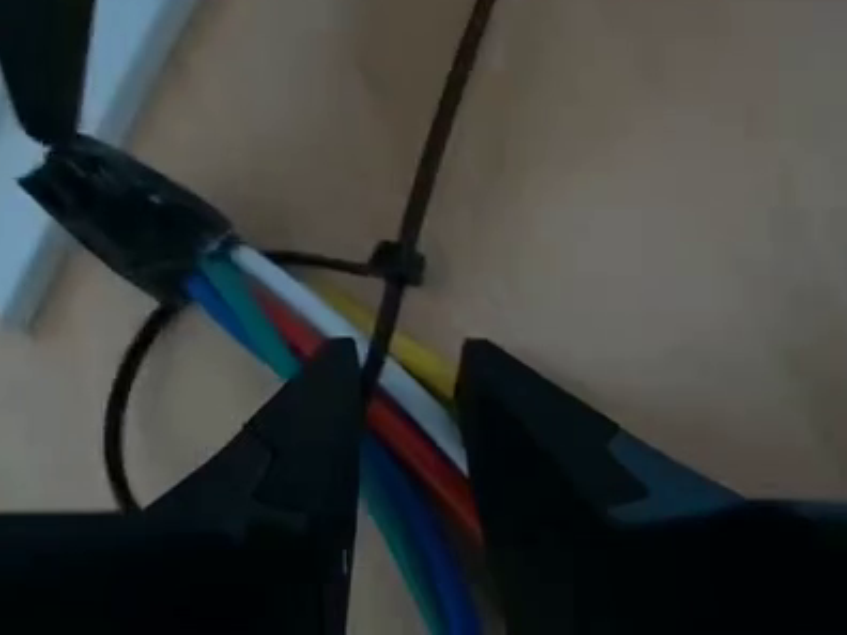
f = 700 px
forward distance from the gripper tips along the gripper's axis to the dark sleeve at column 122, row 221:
1.1 in
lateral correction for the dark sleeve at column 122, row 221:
Left: 2.0 in
